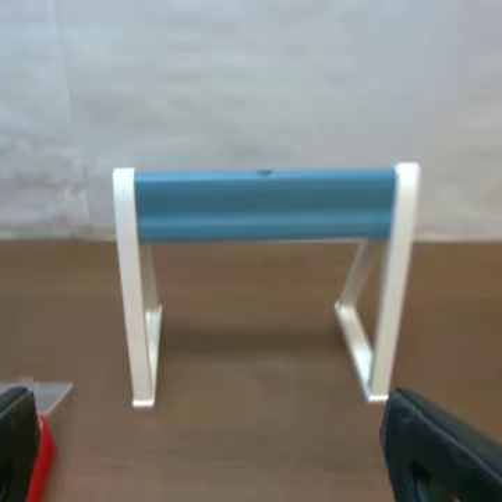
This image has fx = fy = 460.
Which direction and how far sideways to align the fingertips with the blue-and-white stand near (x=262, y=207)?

0.046 metres right or so.

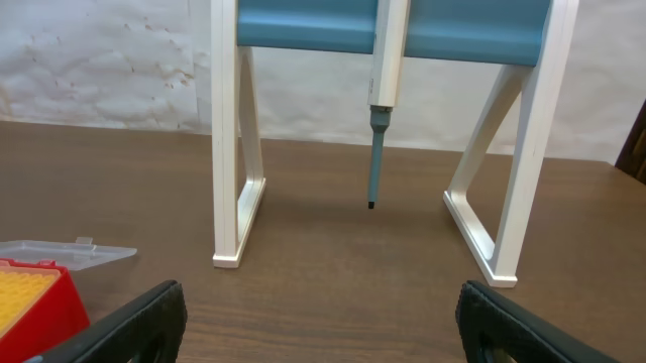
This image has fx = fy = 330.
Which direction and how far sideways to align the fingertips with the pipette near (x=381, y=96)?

0.046 metres right or so.

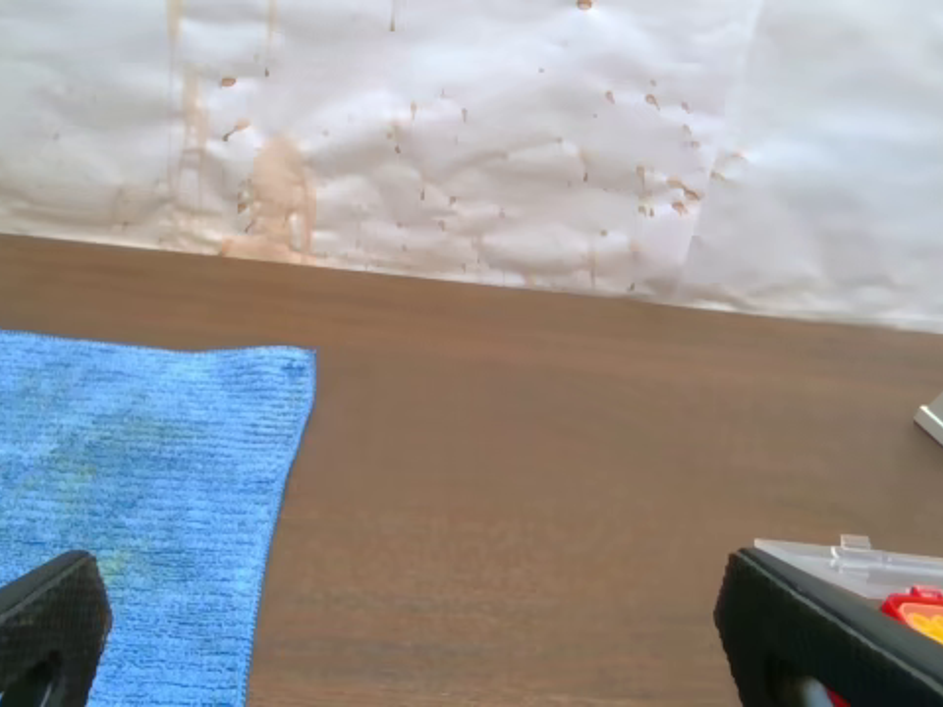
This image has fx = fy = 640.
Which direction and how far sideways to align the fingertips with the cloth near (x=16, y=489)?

0.206 metres left or so.

